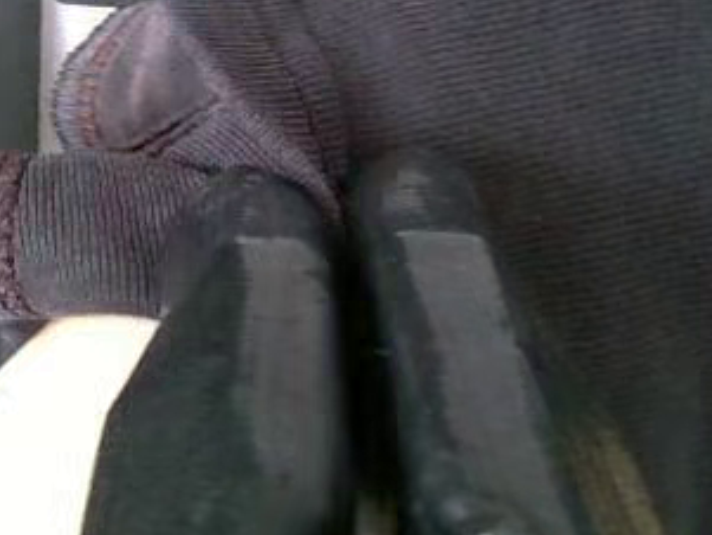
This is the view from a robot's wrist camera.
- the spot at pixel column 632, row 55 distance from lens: 0.105 m
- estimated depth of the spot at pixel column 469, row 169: 0.103 m
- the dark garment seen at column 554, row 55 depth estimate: 0.104 m
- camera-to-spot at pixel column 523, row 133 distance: 0.103 m
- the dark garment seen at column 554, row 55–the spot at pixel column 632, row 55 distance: 0.009 m
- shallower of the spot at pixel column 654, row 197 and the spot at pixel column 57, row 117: the spot at pixel column 654, row 197
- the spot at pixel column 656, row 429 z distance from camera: 0.109 m
